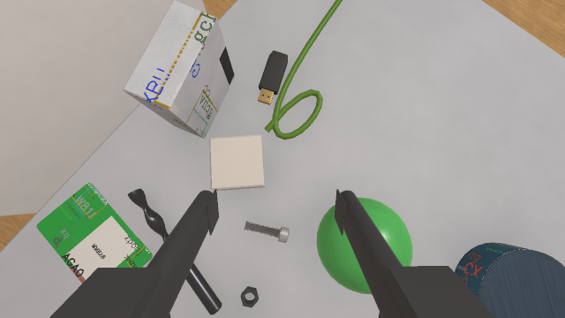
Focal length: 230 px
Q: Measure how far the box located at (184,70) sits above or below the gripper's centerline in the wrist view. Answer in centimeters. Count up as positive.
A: 7.7
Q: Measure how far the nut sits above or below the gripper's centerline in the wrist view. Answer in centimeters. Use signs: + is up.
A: -10.1
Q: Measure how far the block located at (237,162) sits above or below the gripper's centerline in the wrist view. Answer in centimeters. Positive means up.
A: 1.3
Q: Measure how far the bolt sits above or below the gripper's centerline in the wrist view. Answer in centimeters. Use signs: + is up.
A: -4.9
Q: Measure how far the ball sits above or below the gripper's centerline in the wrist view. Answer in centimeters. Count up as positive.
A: -3.3
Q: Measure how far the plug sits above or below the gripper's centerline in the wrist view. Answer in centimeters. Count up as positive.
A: 7.5
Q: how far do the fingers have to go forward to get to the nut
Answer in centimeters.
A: 1.9
